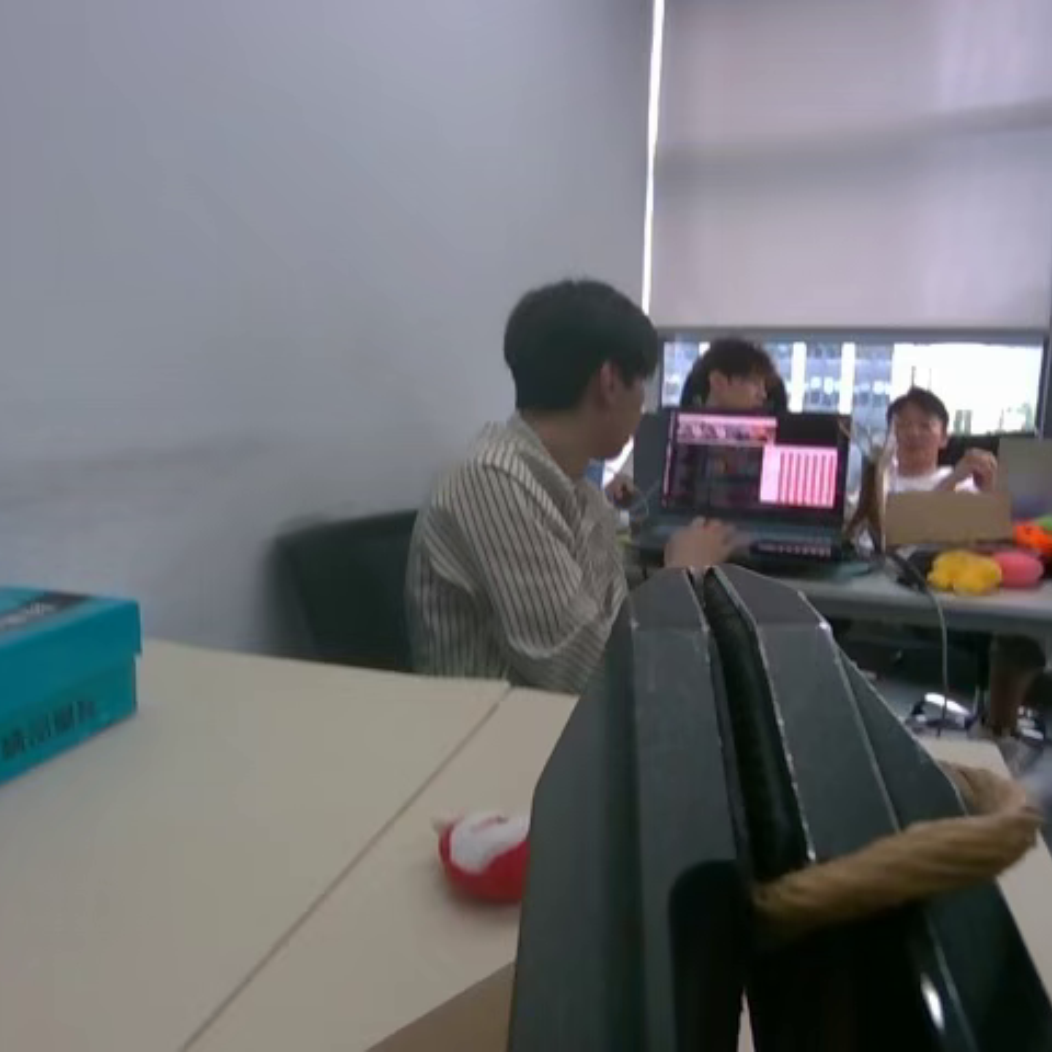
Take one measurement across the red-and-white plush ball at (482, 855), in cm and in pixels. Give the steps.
Actual span ≈ 4.2 cm
Opposite edges: (482, 814), (482, 899)
Span in the image = 899 - 814 = 85 px
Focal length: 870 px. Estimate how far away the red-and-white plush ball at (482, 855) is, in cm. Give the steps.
Depth = focal length · actual span / span in the image = 870 · 4.2 / 85 = 43.0 cm
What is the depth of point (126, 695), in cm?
65.1
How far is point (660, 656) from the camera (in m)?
0.073
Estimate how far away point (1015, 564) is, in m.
1.219
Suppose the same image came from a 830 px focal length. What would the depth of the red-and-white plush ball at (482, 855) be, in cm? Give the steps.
Depth = focal length · actual span / span in the image = 830 · 4.2 / 85 = 41.0 cm
